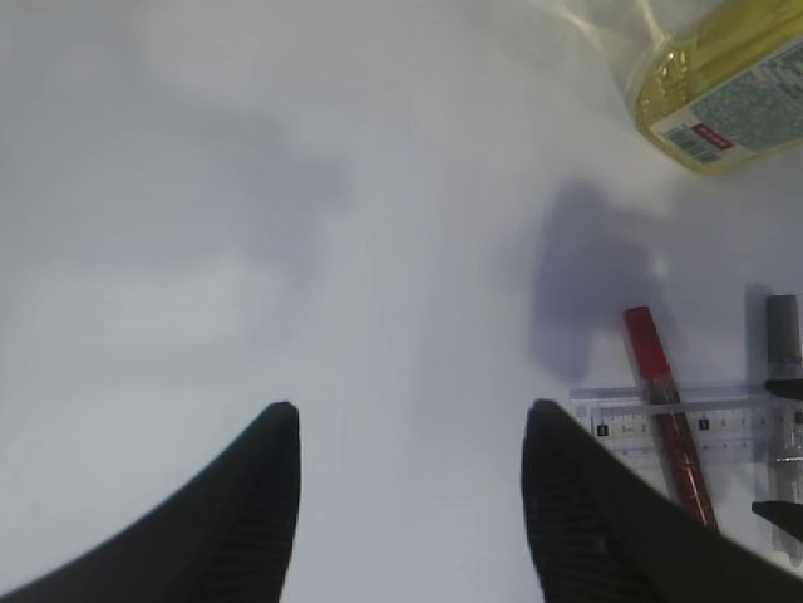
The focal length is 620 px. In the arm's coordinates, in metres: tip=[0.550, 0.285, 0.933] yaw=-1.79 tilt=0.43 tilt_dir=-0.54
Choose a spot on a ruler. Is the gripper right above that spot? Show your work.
Ruler: at (737, 421)
Going straight down, the gripper lands at: (356, 363)
Gap right in the picture ≈ 0.184 m
Gap up in the picture ≈ -0.028 m
Picture right, in the arm's axes = (cos(yaw), sin(yaw)) = (cos(-1.79), sin(-1.79)) = (-0.217, -0.976)
Picture up, in the arm's axes = (-sin(yaw), cos(yaw)) = (0.976, -0.217)
Move = gap right · picture right + gap up · picture up = 0.184 · (-0.217, -0.976) + (-0.028) · (0.976, -0.217) = (-0.067, -0.174) m
New position = tip + move = (0.550, 0.285) + (-0.067, -0.174) = (0.483, 0.111) m
Length of the move = √((-0.067)² + (-0.174)²) = 0.186 m
Lined up (within 0.02 m)? 0.186 ≥ 0.02, so no
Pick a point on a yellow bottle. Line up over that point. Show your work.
Yellow bottle: at (720, 97)
Going straight down, the gripper lands at: (356, 363)
Gap right in the picture ≈ 0.139 m
Gap up in the picture ≈ 0.111 m
Picture right, in the arm's axes = (cos(yaw), sin(yaw)) = (cos(-1.79), sin(-1.79)) = (-0.217, -0.976)
Picture up, in the arm's axes = (-sin(yaw), cos(yaw)) = (0.976, -0.217)
Move = gap right · picture right + gap up · picture up = 0.139 · (-0.217, -0.976) + 0.111 · (0.976, -0.217) = (0.078, -0.160) m
New position = tip + move = (0.550, 0.285) + (0.078, -0.160) = (0.628, 0.125) m
Length of the move = √(0.078² + (-0.160)²) = 0.178 m
Already lined up (within 0.02 m)? 0.178 ≥ 0.02, so no
